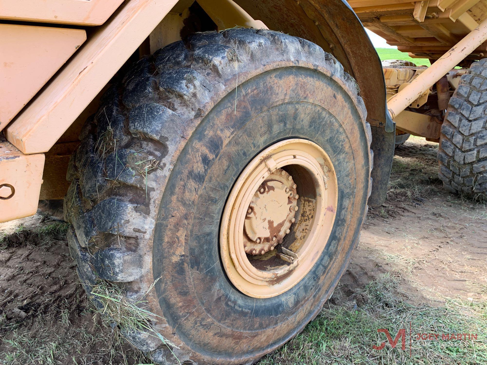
From end to end, how long is the tire sidewall @ (210, 187), in feet? A rough figure will do. Number only. 4
Work out how far the mud flap @ (381, 162) is from the tire sidewall @ (210, 187). Give it in feet. A rough figure will do. Number only. 5
distance camera the mud flap
Give it in feet. A rough figure will do. Number only. 10
